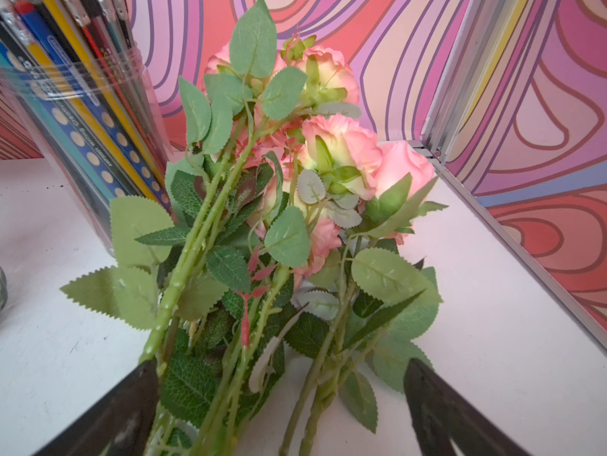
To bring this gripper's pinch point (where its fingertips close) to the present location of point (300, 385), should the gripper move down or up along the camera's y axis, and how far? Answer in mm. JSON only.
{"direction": "down", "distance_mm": 45}

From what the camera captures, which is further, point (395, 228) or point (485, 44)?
point (485, 44)

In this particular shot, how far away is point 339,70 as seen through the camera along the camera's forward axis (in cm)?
17.5

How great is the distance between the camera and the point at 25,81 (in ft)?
0.422

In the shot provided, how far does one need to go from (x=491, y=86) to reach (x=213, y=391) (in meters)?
0.469

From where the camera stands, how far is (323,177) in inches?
7.17

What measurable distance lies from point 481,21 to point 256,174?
399 mm

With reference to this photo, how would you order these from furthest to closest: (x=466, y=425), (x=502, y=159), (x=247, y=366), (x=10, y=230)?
(x=502, y=159) → (x=10, y=230) → (x=247, y=366) → (x=466, y=425)

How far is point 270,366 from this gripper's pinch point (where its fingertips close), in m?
0.045

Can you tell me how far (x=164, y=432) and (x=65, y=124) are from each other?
0.180 metres

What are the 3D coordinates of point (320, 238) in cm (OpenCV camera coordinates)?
(1.0, 0.6, 16.7)

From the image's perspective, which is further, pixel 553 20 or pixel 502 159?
pixel 502 159

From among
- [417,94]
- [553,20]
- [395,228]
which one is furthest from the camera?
[417,94]

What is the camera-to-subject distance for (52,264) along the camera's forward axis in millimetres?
217

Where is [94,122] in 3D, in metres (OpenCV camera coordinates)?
(-0.135, -0.063, 0.152)

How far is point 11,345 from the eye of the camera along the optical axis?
0.548 ft

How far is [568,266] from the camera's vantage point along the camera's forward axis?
0.936ft

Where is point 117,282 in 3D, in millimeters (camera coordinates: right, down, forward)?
(-100, 27, 128)

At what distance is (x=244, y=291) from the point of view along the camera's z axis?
0.432ft

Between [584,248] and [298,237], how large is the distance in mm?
308

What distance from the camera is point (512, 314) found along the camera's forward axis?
21.6 centimetres

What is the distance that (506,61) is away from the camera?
348mm

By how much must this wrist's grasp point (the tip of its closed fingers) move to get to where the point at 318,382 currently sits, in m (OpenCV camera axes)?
(0.015, 0.027, 0.043)

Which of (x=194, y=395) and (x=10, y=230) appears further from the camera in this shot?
(x=10, y=230)

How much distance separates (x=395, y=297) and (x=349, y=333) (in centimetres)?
3.5

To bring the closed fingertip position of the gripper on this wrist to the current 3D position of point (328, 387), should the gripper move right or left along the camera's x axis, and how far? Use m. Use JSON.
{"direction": "right", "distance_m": 0.021}

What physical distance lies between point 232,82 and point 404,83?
0.350 metres
